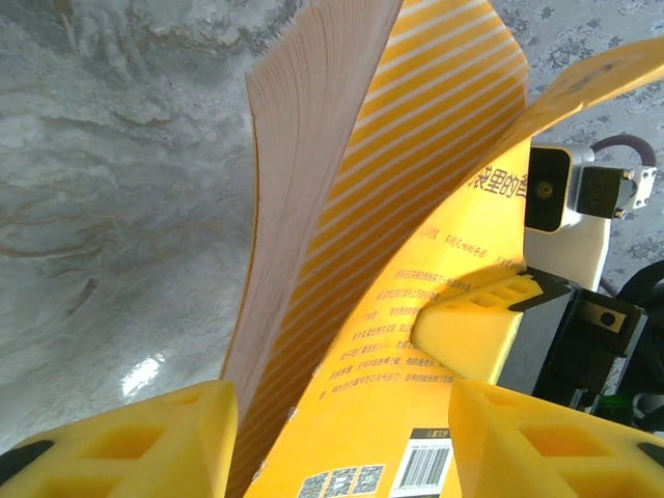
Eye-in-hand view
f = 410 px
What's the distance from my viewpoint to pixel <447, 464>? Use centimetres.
19.5

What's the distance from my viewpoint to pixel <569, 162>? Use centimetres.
18.7

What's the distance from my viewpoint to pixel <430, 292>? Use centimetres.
15.0

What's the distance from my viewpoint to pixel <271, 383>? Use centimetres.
11.4

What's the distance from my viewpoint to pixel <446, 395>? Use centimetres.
18.1

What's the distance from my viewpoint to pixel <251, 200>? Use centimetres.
34.4

